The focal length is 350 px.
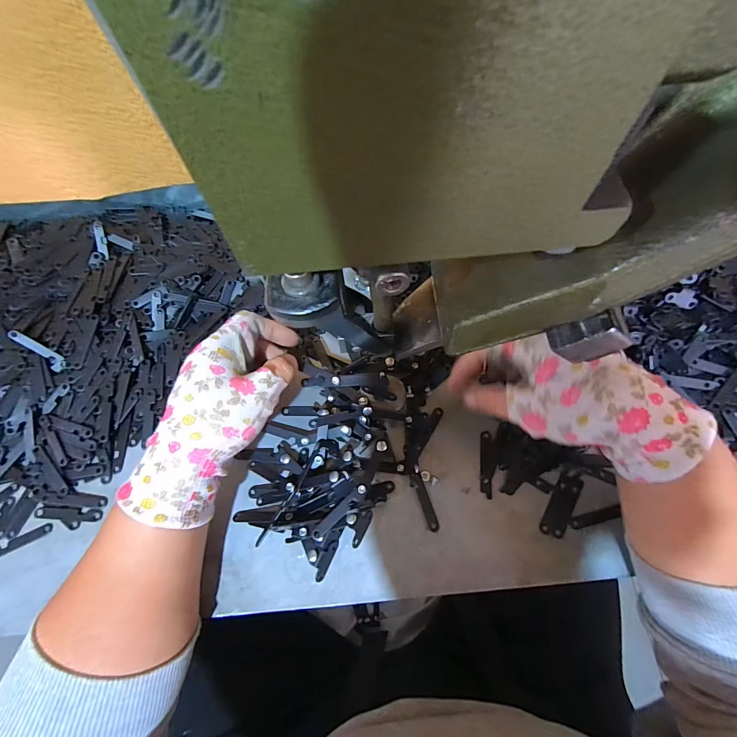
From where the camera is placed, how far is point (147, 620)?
207 millimetres

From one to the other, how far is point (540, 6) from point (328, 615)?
61.9cm

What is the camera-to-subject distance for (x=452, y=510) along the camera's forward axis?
280 mm

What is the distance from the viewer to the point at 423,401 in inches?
12.30

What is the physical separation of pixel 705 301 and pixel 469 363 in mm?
231

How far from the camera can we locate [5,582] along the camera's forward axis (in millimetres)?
270

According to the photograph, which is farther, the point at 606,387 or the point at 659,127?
the point at 606,387

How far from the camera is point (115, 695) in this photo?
0.20m

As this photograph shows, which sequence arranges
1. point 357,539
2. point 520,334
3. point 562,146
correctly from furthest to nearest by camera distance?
1. point 357,539
2. point 520,334
3. point 562,146

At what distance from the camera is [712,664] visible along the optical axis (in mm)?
202

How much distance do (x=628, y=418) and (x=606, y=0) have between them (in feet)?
0.65

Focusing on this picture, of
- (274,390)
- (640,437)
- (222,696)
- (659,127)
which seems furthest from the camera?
(222,696)

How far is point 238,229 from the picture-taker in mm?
75

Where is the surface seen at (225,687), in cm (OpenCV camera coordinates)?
(-15.5, 34.7, 38.4)

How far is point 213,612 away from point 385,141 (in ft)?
1.03

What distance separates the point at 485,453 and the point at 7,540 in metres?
0.39

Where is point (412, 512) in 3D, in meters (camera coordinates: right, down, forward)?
(0.035, 0.113, 0.279)

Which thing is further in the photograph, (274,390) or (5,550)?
(5,550)

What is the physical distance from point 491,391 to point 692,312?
212 mm

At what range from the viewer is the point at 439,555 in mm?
267

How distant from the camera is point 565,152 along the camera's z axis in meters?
0.07

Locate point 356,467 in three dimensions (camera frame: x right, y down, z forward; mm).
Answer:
(-10, 82, 291)

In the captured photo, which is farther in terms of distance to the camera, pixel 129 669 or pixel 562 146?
pixel 129 669
